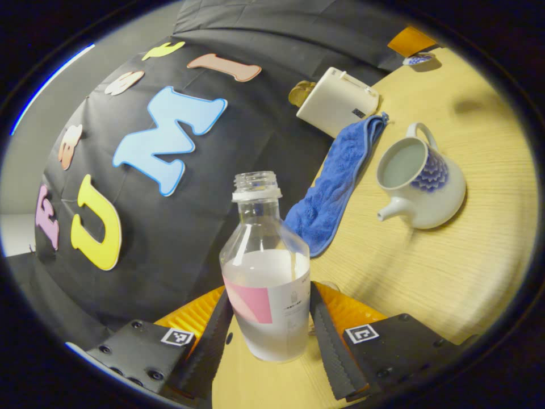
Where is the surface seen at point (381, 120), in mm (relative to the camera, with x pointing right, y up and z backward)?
(227, 197, -290)

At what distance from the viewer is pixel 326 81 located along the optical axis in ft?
1.037

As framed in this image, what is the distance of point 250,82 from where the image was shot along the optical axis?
457mm

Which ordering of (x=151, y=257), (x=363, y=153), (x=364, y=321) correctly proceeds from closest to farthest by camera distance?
(x=364, y=321)
(x=363, y=153)
(x=151, y=257)

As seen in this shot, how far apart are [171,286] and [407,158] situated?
2.256 ft

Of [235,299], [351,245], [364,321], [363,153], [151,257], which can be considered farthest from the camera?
[151,257]

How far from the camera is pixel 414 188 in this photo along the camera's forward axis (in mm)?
106

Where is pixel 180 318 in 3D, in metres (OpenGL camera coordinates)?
(-0.055, -0.079, -0.079)

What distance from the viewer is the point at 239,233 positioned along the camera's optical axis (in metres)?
0.109

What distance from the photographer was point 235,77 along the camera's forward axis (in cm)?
43.2

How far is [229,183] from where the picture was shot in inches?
19.50

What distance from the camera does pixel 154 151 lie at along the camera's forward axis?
0.440m

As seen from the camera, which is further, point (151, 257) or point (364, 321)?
point (151, 257)

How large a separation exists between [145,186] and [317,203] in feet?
1.616

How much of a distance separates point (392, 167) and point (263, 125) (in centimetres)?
41.9

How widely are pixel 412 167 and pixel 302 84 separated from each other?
0.447 m

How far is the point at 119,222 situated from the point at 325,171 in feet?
2.146

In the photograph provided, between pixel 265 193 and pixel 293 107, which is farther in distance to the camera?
pixel 293 107

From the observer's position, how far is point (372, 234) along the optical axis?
0.217 metres

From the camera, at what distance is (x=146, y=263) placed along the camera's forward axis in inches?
18.40

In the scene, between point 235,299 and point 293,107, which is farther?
point 293,107

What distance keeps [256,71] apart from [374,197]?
0.559 m

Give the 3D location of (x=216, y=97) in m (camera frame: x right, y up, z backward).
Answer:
(-0.166, 0.373, -0.451)
